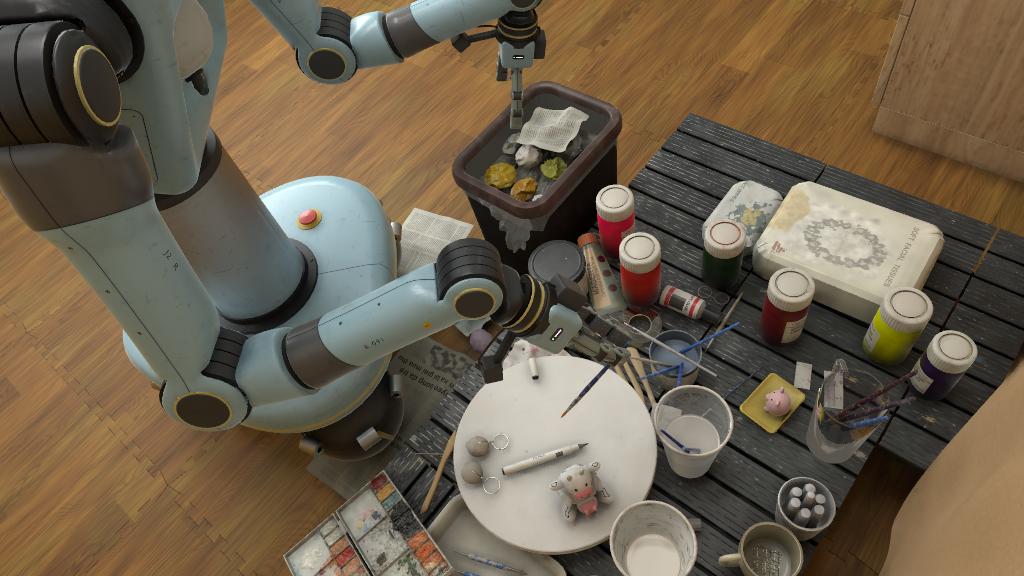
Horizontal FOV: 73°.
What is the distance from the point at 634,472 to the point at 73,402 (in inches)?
46.87

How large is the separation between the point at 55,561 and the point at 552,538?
95.4 cm

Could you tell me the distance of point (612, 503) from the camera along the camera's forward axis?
93.4cm

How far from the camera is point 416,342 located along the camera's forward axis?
4.524 feet

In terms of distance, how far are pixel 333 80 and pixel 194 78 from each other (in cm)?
29.6

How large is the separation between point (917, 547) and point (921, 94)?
3.145 feet

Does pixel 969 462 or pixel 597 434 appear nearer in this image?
pixel 969 462

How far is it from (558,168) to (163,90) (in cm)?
71.4

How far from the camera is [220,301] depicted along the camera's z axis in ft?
3.583

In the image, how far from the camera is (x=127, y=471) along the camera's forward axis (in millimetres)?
1332

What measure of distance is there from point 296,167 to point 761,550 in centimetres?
135.4

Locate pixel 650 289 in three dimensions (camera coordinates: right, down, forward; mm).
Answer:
(224, 2, 1119)

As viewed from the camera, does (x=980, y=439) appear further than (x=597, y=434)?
No

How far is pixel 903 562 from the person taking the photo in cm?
78.0

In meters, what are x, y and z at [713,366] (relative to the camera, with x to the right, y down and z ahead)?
(0.314, 0.122, 1.081)

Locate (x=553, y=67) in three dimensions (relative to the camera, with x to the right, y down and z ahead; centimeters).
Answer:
(10.6, -56.4, 177.2)

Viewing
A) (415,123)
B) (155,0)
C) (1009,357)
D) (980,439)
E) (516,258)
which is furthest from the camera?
(415,123)

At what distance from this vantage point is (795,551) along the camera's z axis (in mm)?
885

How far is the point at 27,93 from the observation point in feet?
1.677

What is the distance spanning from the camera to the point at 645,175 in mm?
1321

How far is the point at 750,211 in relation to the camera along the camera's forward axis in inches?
46.77

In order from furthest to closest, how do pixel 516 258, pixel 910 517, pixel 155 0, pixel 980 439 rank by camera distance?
1. pixel 516 258
2. pixel 910 517
3. pixel 980 439
4. pixel 155 0

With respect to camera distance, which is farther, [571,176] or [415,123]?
[415,123]
